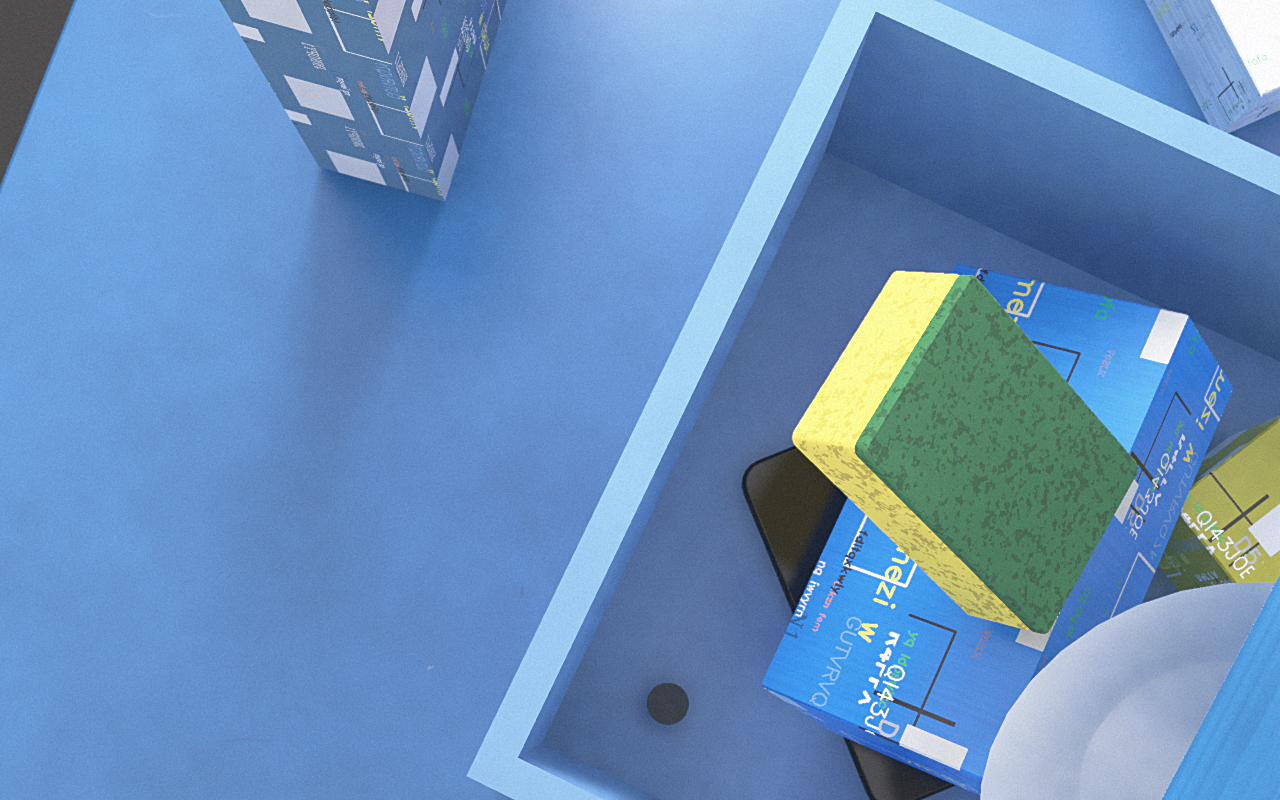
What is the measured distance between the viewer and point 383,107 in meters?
0.671

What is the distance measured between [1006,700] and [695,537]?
0.573ft

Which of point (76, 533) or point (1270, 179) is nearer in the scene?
point (1270, 179)

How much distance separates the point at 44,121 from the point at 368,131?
17.5 centimetres

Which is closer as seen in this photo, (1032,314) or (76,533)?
(1032,314)

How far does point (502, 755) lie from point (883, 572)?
0.551ft

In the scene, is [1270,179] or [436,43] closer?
[1270,179]

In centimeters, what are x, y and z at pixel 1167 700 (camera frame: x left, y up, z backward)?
(-17.8, -10.2, -62.5)

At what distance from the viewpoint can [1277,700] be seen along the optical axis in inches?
20.43

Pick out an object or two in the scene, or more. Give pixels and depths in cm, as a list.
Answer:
- cap (667, 703): 74.3 cm

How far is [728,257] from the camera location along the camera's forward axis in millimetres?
614

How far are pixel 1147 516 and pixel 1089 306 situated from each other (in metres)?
0.080

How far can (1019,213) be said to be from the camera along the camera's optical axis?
0.753 metres

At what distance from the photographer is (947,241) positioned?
78.7cm

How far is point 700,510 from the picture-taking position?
2.522 feet

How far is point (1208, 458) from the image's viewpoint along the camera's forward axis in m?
0.751

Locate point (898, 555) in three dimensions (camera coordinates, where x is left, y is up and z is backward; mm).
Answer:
(-95, -57, -678)

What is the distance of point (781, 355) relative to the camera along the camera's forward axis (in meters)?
0.779
